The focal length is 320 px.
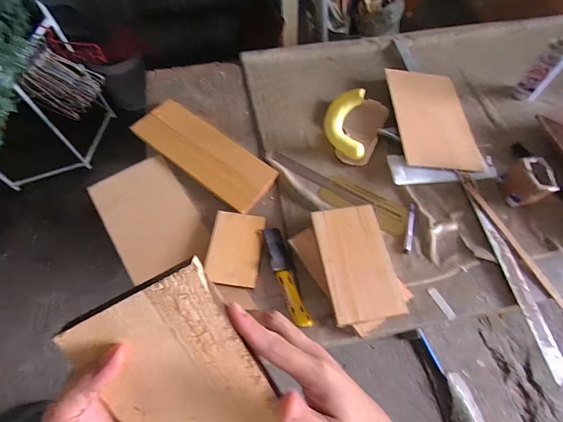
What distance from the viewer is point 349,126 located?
34.51 inches

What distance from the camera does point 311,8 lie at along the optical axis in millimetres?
1547

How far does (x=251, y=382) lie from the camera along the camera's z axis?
251mm

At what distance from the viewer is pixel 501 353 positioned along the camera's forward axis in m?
1.347

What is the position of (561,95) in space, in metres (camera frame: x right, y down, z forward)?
(0.886, -0.368, 1.013)

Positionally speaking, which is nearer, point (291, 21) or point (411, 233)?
point (411, 233)

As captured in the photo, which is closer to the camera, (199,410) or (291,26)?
(199,410)

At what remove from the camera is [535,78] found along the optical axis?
91.7 centimetres

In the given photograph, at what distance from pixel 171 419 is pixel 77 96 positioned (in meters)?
1.549

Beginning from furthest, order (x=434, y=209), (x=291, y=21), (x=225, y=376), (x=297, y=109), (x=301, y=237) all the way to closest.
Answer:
1. (x=291, y=21)
2. (x=297, y=109)
3. (x=434, y=209)
4. (x=301, y=237)
5. (x=225, y=376)

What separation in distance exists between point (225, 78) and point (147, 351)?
3.032ft

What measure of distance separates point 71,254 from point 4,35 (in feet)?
3.249

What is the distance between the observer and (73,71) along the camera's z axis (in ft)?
4.670

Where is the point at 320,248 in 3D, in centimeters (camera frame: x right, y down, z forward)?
(8.5, 8.2, 69.8)

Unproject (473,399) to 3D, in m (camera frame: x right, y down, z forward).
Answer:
(0.750, 0.739, 1.251)

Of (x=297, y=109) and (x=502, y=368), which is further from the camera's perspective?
(x=502, y=368)

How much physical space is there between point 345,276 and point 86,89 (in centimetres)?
145.7

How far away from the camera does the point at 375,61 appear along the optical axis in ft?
3.428

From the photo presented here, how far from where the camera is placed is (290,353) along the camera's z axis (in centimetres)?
25.0

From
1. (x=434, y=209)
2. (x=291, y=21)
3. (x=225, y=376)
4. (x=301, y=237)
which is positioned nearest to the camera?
(x=225, y=376)

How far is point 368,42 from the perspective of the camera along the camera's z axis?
1.100 metres

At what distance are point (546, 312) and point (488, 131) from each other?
1.035 metres

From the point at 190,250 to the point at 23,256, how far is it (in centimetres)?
131.2
